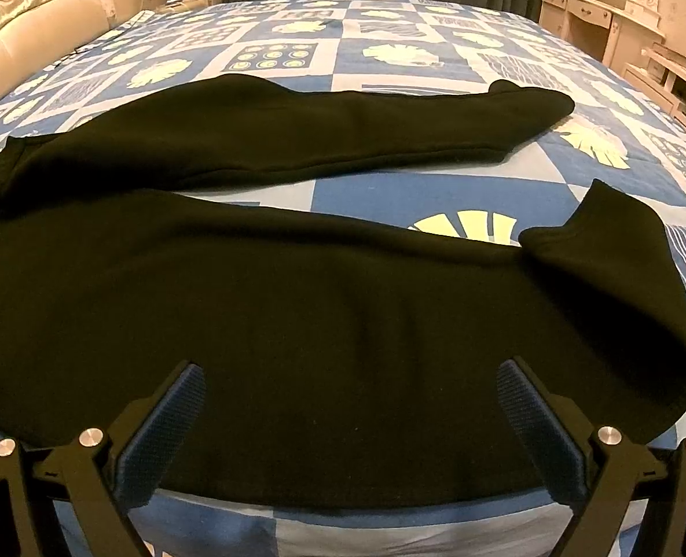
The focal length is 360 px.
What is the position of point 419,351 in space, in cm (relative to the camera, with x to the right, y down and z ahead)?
(3.9, 3.8, 17.8)

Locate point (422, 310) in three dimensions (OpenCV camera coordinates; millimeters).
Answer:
(44, 18, 194)

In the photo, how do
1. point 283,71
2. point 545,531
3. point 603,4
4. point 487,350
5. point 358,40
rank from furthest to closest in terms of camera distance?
point 603,4
point 358,40
point 283,71
point 487,350
point 545,531

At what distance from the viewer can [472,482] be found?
133mm

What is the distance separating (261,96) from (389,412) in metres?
0.350

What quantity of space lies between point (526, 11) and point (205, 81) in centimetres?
321.8

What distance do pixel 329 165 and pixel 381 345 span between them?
164 millimetres

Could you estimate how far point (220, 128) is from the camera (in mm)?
311

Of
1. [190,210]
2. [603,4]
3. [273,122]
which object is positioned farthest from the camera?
[603,4]

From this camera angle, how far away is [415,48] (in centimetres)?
55.2

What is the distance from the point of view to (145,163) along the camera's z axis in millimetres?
262

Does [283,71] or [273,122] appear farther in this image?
[283,71]

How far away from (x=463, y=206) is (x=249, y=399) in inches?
7.79

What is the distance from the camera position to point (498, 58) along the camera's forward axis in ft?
1.804

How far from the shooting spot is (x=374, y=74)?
44.3 cm

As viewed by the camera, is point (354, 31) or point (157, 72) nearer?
point (157, 72)

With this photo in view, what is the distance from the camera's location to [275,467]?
13.9cm

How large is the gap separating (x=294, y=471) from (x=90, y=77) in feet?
3.049

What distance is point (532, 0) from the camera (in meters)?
2.007

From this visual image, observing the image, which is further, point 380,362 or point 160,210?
point 160,210

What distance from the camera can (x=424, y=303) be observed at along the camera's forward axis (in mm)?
198

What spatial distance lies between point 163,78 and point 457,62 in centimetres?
50.9

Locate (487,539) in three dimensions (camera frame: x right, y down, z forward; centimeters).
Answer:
(6.2, 11.7, 11.7)
